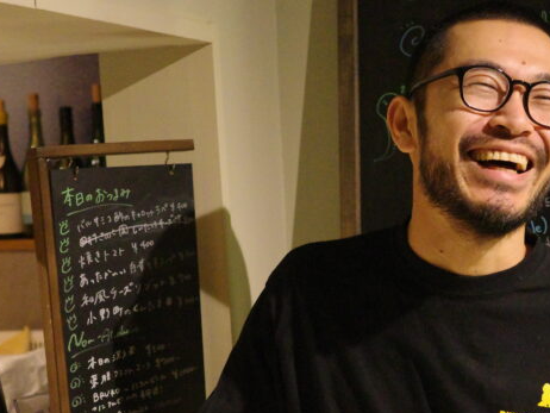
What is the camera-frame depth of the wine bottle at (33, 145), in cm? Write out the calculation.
Edges: (37, 93), (29, 228)
True size parallel to the image plane ~ 31.2 cm
Size in the image = sqrt((37 - 29)**2 + (228 - 93)**2) = 135 px
Focal length ~ 1250 px
Distance = focal length * true size / size in the image = 1250 * 31.2 / 135 = 288.9 cm
